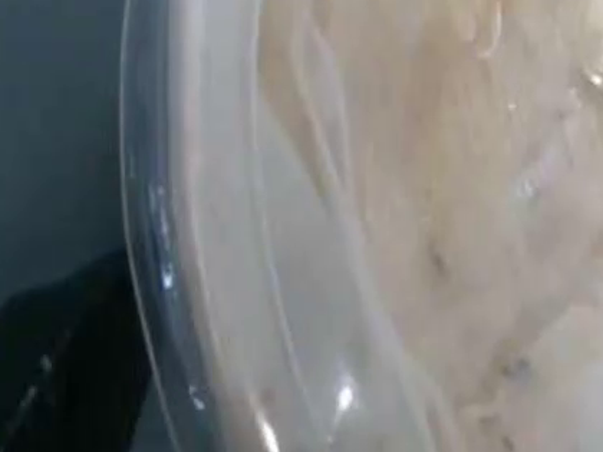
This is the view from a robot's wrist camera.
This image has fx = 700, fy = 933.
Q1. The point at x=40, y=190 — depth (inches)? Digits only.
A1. 4.7

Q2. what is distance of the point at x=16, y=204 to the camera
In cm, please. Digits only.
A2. 11.6

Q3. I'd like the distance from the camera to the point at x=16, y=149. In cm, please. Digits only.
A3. 11.7

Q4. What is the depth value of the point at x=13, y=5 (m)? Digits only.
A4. 0.120

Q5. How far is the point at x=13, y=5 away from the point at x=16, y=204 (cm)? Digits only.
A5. 2.4

